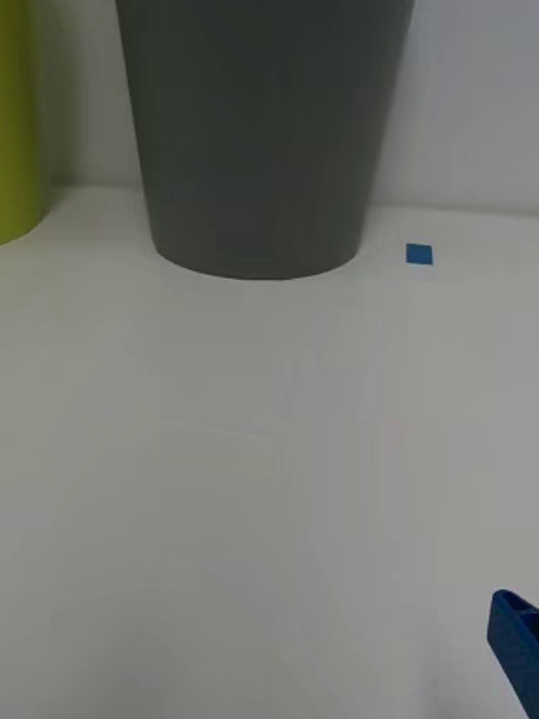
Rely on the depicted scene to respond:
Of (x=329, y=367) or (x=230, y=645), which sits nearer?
(x=230, y=645)

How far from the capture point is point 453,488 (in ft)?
0.949

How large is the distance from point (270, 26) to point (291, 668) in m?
0.323

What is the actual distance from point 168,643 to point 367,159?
34.5 cm

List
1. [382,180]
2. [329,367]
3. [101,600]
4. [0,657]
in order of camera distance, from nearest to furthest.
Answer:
[0,657], [101,600], [329,367], [382,180]

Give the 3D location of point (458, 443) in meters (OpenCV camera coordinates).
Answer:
(0.088, 0.040, 0.318)

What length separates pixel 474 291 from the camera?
465 millimetres

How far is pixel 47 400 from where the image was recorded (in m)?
0.332

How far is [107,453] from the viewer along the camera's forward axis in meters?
0.299

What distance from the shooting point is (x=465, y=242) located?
54.1cm

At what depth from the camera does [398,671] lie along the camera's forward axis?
8.28 inches

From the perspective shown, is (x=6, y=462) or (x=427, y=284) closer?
(x=6, y=462)

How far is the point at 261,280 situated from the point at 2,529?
26.1cm

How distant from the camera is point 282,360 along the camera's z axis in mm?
375

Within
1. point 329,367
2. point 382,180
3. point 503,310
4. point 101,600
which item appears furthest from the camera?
point 382,180

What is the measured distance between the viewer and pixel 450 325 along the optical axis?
42.1cm

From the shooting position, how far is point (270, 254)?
1.498ft

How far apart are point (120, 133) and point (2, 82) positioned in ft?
0.506

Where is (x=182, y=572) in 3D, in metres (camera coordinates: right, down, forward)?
(-0.032, 0.078, 0.241)

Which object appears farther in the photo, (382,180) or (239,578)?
(382,180)

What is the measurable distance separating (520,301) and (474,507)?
0.215 meters

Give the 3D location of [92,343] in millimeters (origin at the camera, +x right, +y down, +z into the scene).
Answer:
(-101, -9, 383)

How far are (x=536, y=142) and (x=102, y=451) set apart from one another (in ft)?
1.508
